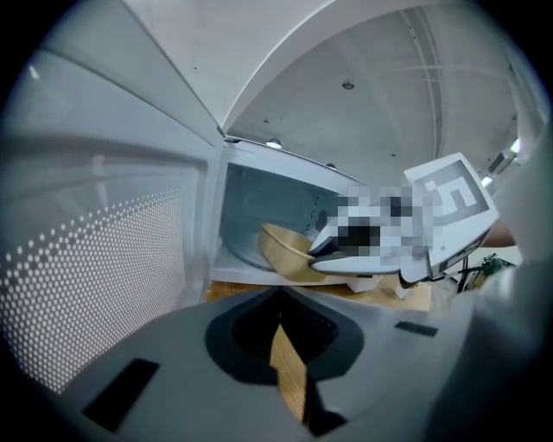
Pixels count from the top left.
What's the z-distance of point (x=218, y=295) from the camera, in centimeters?

20.9 centimeters.

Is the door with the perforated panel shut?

No, the door is standing open.

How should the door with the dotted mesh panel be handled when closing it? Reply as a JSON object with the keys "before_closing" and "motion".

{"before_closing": "make sure the grippers and anything they hold are clear of the opening", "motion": "push the door gently until it latches"}

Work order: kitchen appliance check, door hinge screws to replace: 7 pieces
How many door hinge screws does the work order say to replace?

7 pieces

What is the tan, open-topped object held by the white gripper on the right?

A bowl or cup

